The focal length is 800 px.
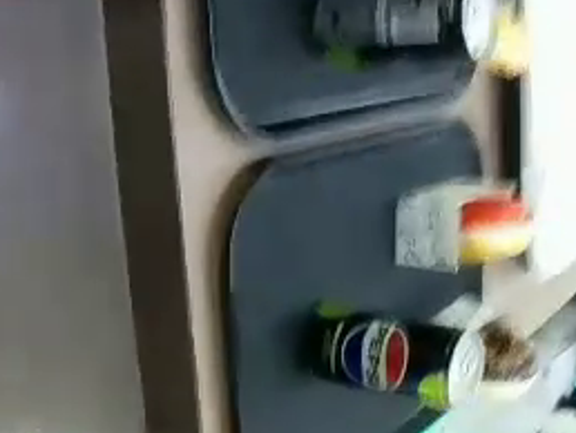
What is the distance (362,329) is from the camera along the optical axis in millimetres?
508

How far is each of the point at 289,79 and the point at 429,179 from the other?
0.675 feet

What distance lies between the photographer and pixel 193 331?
41.7 cm

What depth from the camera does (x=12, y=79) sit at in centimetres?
34.3

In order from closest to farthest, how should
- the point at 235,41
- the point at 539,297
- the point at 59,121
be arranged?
the point at 59,121 → the point at 235,41 → the point at 539,297

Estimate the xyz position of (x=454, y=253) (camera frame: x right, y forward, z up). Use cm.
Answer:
(12.6, 60.1, -2.8)

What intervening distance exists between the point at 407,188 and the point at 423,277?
86mm

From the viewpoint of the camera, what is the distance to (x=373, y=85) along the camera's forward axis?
22.46 inches

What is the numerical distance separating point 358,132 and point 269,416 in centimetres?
20.7

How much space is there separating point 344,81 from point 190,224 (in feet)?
0.55

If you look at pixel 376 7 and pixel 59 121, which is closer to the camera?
pixel 59 121

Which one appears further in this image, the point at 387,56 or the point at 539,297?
the point at 539,297

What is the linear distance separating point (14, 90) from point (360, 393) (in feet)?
1.22

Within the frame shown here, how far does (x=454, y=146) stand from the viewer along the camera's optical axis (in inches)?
26.80

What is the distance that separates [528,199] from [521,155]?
0.04 metres

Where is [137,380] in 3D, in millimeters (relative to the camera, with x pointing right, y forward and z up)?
(-82, 422, -88)

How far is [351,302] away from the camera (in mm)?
583

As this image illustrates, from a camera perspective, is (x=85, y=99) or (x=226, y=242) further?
(x=226, y=242)

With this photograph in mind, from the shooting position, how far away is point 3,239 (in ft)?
1.14

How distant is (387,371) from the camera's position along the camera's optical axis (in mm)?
495

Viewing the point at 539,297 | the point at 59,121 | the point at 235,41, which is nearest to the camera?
the point at 59,121

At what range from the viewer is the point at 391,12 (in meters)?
0.46

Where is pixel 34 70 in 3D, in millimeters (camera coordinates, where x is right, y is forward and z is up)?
(-115, 351, 67)
